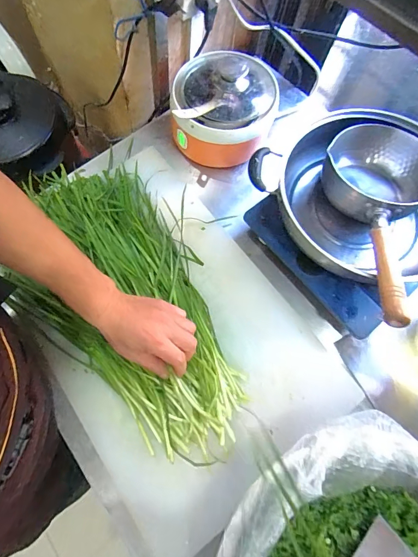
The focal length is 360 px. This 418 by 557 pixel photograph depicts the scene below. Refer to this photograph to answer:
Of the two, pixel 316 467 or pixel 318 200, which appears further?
pixel 318 200

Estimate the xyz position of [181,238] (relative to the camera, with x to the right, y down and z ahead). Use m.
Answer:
(-0.050, -0.073, 0.613)

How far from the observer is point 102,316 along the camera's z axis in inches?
17.65

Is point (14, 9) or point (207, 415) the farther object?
point (14, 9)

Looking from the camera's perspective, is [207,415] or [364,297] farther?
[364,297]

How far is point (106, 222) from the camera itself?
55.7 centimetres

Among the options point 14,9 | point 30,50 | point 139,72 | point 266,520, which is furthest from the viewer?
point 30,50

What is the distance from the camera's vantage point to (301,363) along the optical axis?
1.911 ft

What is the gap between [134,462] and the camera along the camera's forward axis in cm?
53.5

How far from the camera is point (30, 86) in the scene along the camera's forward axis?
717 millimetres

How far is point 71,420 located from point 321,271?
432mm

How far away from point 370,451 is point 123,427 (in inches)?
12.30

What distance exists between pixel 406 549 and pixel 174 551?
0.272m

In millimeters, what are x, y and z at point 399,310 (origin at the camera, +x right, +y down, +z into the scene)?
(212, 30, 446)

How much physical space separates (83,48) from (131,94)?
0.445 ft

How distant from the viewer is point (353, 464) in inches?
18.26

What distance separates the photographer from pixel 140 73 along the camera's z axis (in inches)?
24.29

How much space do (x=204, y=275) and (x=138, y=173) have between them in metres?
0.228

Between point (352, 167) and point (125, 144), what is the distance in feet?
1.366

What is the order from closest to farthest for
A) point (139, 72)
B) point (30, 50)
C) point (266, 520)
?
1. point (266, 520)
2. point (139, 72)
3. point (30, 50)

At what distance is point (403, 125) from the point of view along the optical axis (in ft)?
1.859

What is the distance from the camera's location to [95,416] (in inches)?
21.29

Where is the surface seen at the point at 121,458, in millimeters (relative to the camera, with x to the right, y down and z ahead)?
(-127, 247, 537)
